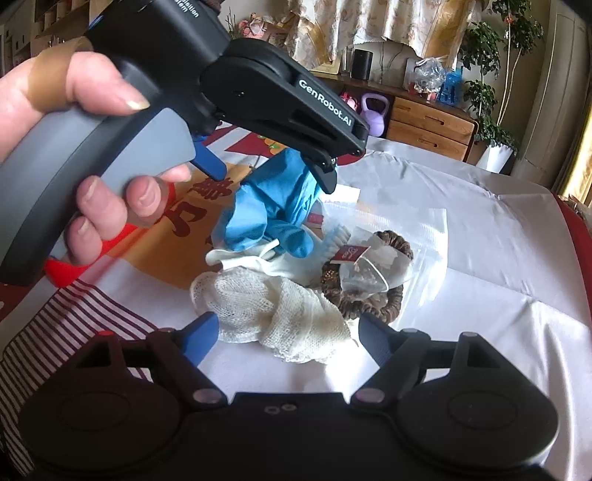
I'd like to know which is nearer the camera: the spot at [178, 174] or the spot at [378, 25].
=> The spot at [178, 174]
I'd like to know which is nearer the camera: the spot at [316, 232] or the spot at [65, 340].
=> The spot at [65, 340]
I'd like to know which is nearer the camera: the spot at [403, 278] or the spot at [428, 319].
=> The spot at [403, 278]
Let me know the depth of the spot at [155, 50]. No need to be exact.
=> Approx. 8 centimetres
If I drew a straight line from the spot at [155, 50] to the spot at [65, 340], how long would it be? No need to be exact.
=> Approx. 21 centimetres
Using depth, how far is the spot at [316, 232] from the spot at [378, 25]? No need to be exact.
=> Approx. 171 centimetres
